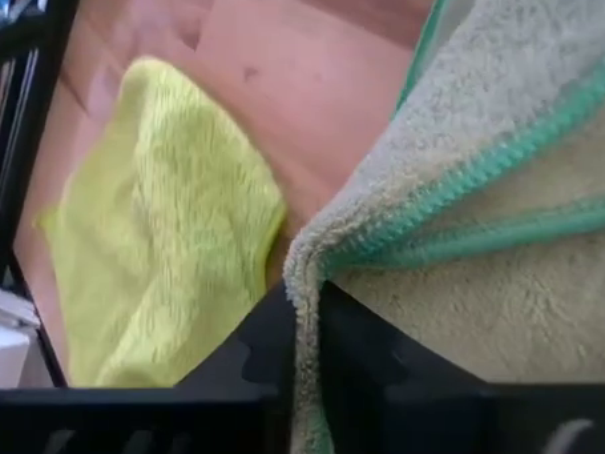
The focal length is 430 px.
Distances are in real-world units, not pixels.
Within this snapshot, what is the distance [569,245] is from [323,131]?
3.89 inches

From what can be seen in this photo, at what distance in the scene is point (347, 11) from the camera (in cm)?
17.5

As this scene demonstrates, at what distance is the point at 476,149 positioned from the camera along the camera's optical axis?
4.08 inches

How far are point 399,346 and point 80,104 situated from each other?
344 millimetres

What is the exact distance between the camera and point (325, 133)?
18.0 centimetres

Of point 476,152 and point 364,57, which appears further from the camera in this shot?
point 364,57

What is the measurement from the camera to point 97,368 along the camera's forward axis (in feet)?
0.906

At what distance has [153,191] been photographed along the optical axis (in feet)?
0.654

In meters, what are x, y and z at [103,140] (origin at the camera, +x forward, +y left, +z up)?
(0.294, 0.141, 0.061)

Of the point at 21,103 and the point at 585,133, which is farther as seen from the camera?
the point at 21,103

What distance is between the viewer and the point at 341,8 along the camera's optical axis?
0.177 metres

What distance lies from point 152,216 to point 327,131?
3.56 inches

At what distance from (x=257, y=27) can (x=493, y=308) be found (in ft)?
0.537

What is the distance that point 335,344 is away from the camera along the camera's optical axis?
0.080 m

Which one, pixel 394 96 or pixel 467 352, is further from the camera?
pixel 394 96

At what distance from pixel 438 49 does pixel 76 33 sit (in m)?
0.319

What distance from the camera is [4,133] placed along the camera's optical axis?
397mm

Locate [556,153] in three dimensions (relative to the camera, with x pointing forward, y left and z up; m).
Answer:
(0.113, -0.063, 0.018)

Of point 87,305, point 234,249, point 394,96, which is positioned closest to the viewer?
point 394,96

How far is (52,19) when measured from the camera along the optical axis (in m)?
0.336

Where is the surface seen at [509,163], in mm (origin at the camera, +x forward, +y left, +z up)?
(109, -50, 16)

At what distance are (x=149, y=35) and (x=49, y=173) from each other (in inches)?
6.98

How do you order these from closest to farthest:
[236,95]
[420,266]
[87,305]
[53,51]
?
1. [420,266]
2. [236,95]
3. [87,305]
4. [53,51]
